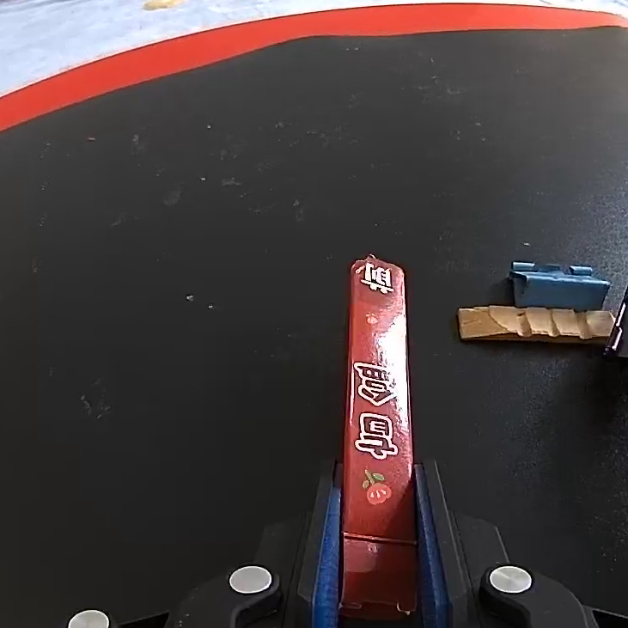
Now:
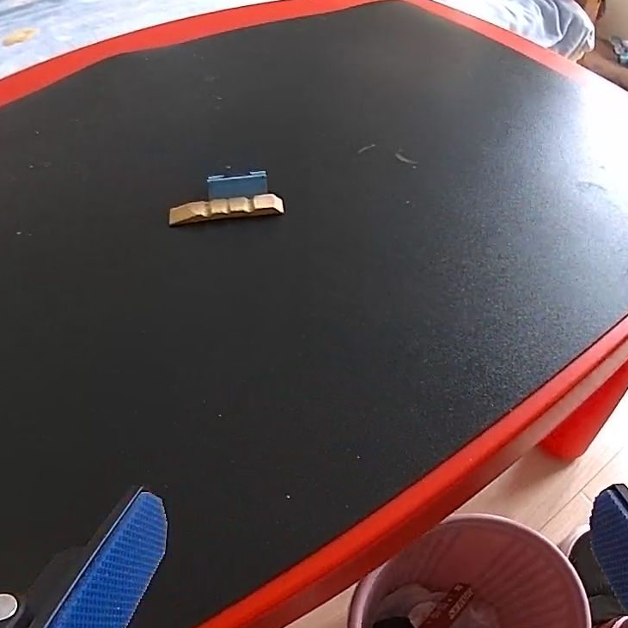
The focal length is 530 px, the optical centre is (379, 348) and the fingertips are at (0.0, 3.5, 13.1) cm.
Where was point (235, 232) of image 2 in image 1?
[561, 363]
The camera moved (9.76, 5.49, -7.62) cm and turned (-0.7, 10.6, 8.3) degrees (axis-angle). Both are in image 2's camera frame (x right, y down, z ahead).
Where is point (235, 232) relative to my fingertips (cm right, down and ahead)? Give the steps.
Same point in image 1: (561, 363)
Lens distortion: small
Without the rotation = (561, 363) rotated by (0.7, -10.6, -8.3) degrees = (457, 338)
Disparity in x = 457 - 235 = 222 px
Pixels from centre = 457 - 379 = 78 px
Depth = (focal length * move right - pixels from centre * move ahead) / disparity = (530 * 9.76 - 78 * (-7.62)) / 222 = (5172.8 - (-594.36)) / 222 = 5767.16 / 222 = 26.0 cm
Right of the camera ~ -7.3 cm
Down from the camera ~ -6.0 cm
From the fingertips = (right, down, depth) - fingertips = (-7.3, -6.0, 26.0) - (0.0, 3.5, 13.1) = (-7.3, -9.5, 12.9) cm
If I closed now, would that point be between the fingertips? no
